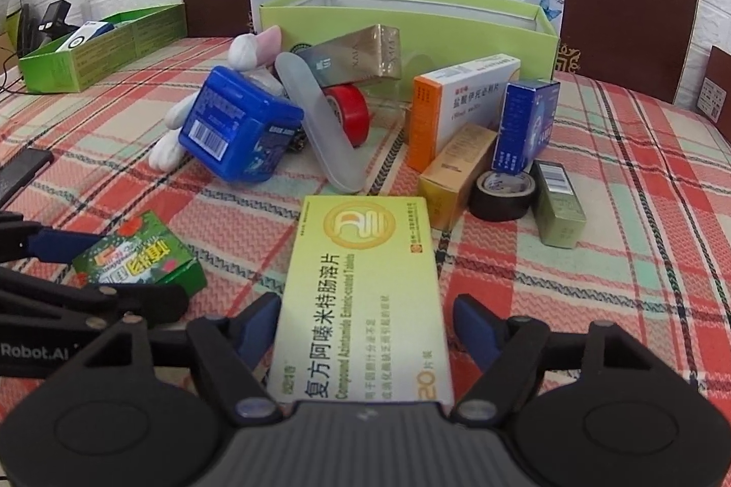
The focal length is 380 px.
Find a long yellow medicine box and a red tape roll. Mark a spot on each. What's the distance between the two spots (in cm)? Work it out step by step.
Long yellow medicine box: pixel (366, 295), depth ≈ 15.3 cm
Red tape roll: pixel (348, 115), depth ≈ 25.7 cm
Offset across the image ≈ 10.1 cm
Depth offset = 25.7 - 15.3 = 10.4 cm
Straight-line distance = √(offset across the image² + depth offset²) = √(10.1² + 10.4²) = 14.5 cm
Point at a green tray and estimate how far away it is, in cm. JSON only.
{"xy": [101, 46], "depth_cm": 43.6}
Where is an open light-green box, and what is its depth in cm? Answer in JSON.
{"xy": [416, 26], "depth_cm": 29.0}
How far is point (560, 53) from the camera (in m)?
0.451
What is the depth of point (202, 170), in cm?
26.4
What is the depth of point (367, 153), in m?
0.276
